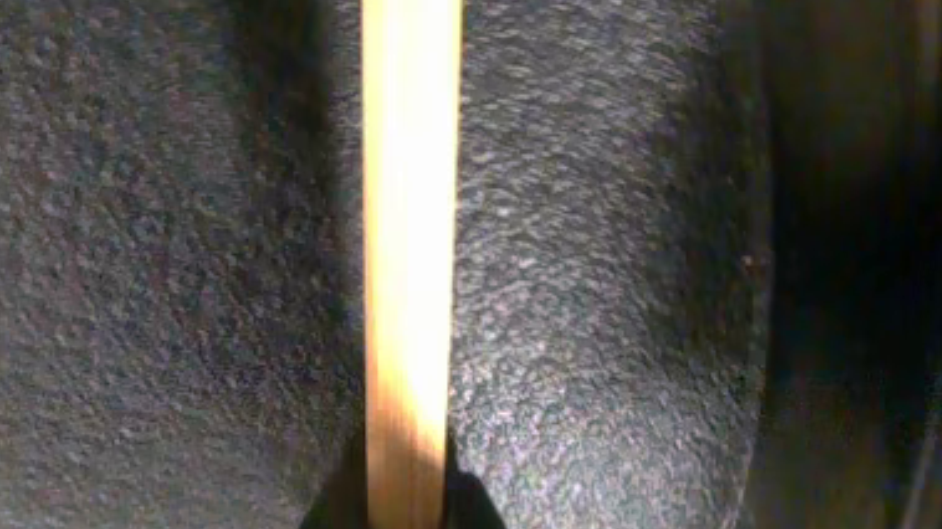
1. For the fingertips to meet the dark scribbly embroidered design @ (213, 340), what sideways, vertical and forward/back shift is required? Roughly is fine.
I'd need a view that shows the dark scribbly embroidered design, and this one doesn't.
2. Where in the image can you see a chopstick?
(413, 73)
